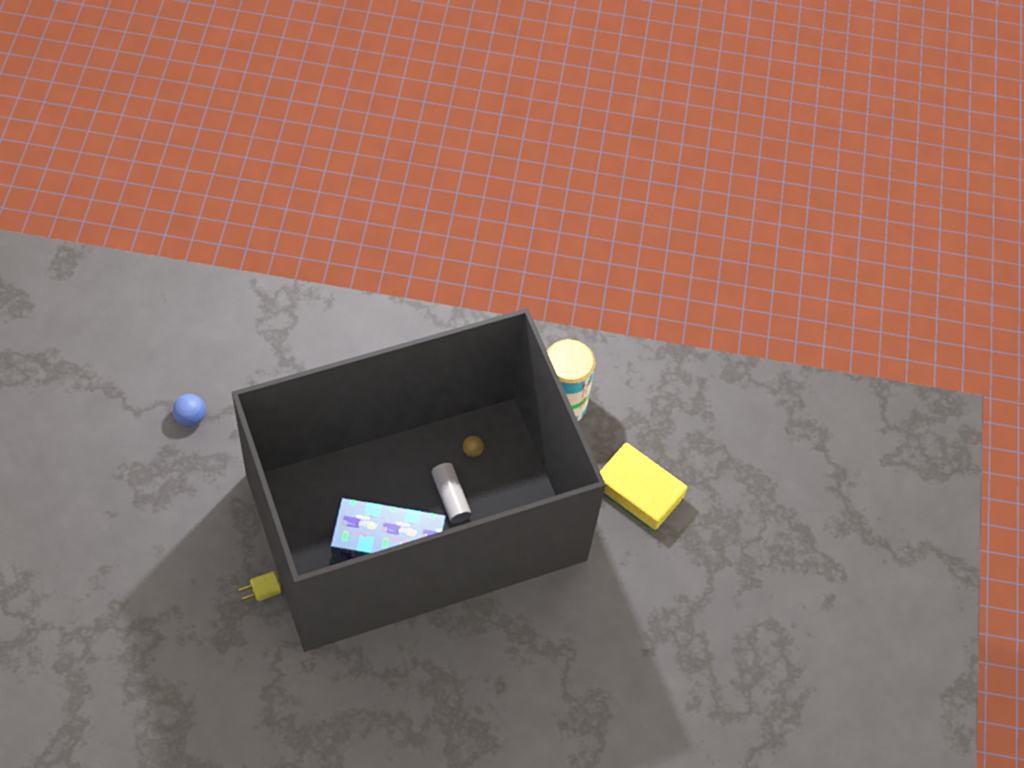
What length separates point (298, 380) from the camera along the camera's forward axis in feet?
6.574

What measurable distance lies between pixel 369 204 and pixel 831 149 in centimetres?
97.4

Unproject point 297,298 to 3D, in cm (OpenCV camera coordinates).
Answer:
(-29.9, -11.9, 231.3)

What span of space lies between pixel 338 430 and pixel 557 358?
299 mm

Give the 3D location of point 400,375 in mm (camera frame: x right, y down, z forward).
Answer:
(-140, -11, 2084)

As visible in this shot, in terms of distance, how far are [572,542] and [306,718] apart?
1.279ft

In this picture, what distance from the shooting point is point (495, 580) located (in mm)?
2082

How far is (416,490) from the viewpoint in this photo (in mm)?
2172

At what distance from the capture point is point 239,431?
204.6cm

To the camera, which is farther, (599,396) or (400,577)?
(599,396)

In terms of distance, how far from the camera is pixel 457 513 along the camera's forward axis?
2128 mm

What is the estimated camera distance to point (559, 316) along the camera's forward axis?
322.0 cm

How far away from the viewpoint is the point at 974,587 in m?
2.154

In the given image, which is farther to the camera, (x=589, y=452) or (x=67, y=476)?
(x=67, y=476)

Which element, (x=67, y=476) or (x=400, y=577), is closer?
(x=400, y=577)

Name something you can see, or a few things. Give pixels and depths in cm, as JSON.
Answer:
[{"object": "sponge", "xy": [641, 487], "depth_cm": 215.8}, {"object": "cylinder", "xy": [451, 493], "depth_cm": 214.1}]

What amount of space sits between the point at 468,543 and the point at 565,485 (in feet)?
0.691

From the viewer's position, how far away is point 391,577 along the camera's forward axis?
195.4 centimetres
